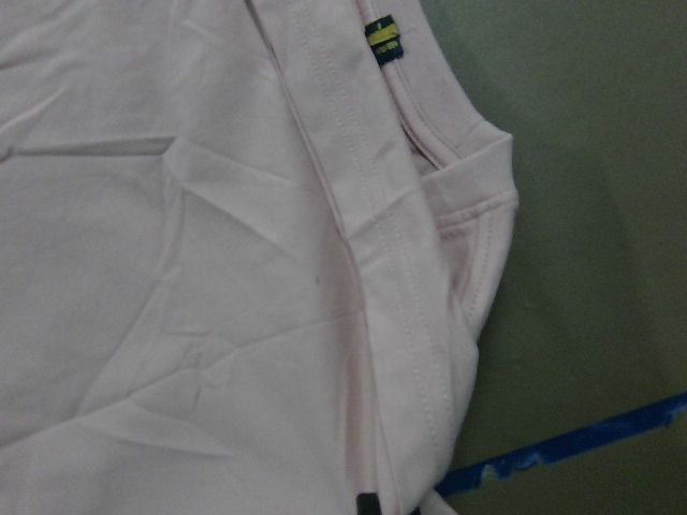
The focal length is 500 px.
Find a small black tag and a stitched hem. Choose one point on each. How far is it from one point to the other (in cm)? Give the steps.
Small black tag: pixel (381, 37), depth ≈ 19.7 cm
Stitched hem: pixel (377, 269), depth ≈ 18.3 cm
Gap across the image ≈ 9.2 cm
Depth gap = 19.7 − 18.3 = 1.4 cm
Distance = √(gap across the image² + depth gap²) = √(9.2² + 1.4²) = 9.3 cm
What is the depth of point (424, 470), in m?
0.16
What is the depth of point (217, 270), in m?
0.21
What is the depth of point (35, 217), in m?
0.22
